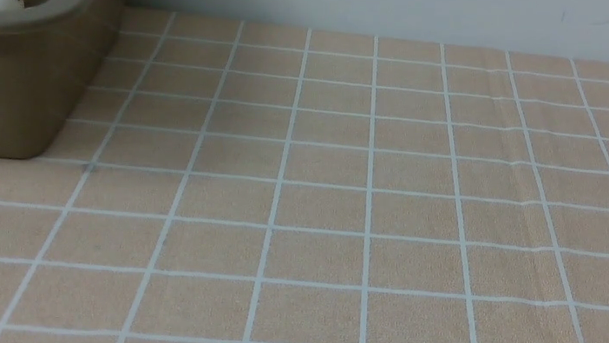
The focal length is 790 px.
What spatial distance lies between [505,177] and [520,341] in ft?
0.42

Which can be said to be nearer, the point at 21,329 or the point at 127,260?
the point at 21,329

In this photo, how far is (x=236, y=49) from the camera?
54.8cm

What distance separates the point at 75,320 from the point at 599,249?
249mm

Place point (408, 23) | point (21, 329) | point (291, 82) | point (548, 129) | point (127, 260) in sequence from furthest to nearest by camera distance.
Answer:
1. point (408, 23)
2. point (291, 82)
3. point (548, 129)
4. point (127, 260)
5. point (21, 329)

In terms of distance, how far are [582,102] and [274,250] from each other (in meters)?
0.26

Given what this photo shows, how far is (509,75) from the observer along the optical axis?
54.2 centimetres

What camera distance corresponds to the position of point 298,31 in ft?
1.90

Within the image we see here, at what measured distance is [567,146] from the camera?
0.47 metres

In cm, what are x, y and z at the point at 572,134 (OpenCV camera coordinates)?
(16.7, -2.4, 48.0)

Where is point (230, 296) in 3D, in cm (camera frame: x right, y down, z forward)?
(-3.2, 5.5, 34.8)

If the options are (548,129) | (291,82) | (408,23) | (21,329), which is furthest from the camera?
(408,23)

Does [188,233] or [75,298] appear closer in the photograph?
[75,298]

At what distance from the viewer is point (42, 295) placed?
0.34 metres

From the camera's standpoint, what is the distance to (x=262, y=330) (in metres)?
0.33

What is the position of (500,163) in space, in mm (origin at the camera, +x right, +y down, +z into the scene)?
(113, -5, 447)

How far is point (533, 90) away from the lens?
0.52 m

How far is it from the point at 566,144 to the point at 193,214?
0.753ft

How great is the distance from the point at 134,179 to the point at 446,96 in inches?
8.19

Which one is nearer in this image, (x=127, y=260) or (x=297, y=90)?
(x=127, y=260)

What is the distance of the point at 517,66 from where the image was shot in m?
0.55

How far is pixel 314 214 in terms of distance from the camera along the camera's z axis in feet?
1.31

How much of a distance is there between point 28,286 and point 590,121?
1.125 ft
